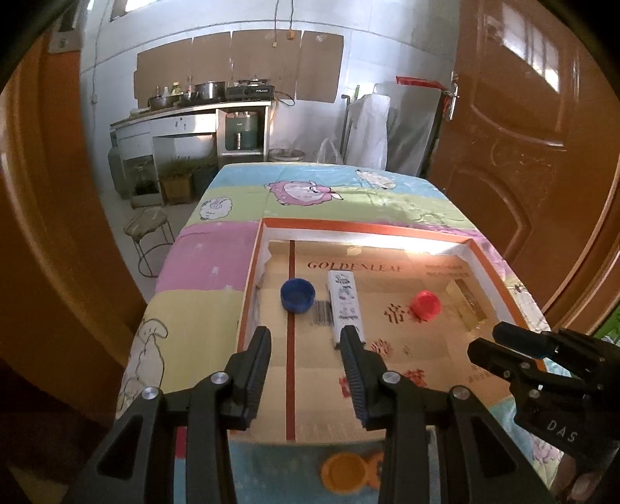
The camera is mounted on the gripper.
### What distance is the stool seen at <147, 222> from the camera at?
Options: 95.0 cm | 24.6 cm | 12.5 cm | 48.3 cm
95.0 cm

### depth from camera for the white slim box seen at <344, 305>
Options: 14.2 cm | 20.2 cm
20.2 cm

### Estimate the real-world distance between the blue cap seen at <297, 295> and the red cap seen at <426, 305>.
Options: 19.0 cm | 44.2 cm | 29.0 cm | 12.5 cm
12.5 cm

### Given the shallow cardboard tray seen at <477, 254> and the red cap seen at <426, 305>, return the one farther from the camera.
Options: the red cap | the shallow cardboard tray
the shallow cardboard tray

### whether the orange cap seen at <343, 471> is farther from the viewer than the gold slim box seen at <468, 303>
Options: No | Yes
No

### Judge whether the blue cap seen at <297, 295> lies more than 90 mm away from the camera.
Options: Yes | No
Yes

